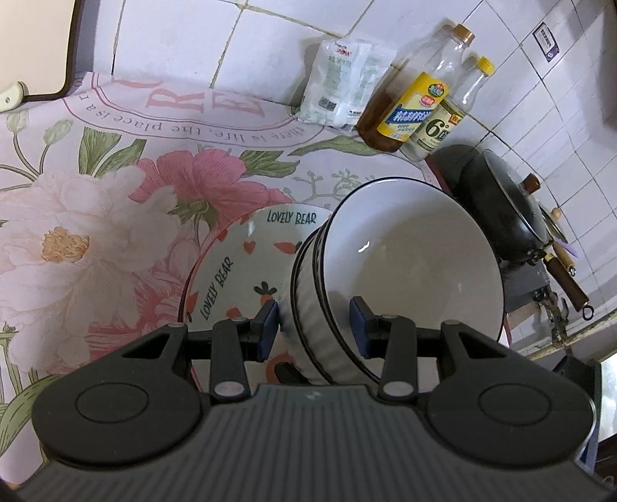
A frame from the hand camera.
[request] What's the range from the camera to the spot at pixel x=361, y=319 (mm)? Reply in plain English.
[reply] The estimated depth of the spot at pixel x=361, y=319 from the camera is 108 mm.
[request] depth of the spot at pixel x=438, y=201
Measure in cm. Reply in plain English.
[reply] The spot at pixel x=438, y=201 lies at roughly 16.5 cm from the camera.
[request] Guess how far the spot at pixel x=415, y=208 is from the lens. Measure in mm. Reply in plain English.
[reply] Looking through the camera, the spot at pixel x=415, y=208 is about 170 mm away.
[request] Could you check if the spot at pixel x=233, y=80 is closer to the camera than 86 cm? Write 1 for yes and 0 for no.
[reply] 1
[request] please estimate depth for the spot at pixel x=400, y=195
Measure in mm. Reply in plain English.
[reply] Along the camera's viewing axis, the spot at pixel x=400, y=195 is 163 mm out.
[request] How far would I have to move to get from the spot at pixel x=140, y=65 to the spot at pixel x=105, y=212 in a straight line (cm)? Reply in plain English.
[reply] distance from the spot at pixel x=140, y=65 to the spot at pixel x=105, y=212 is roughly 23.1 cm
